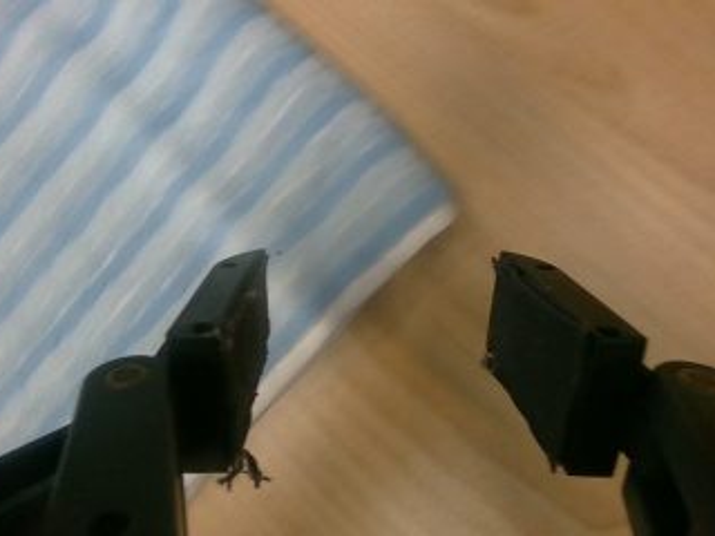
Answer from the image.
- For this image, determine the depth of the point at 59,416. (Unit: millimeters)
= 157
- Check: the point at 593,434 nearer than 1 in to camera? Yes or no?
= No.
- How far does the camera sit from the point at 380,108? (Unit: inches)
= 6.0
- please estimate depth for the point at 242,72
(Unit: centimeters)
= 15.2
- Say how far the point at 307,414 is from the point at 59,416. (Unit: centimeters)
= 8.4
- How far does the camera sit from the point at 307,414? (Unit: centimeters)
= 15.7
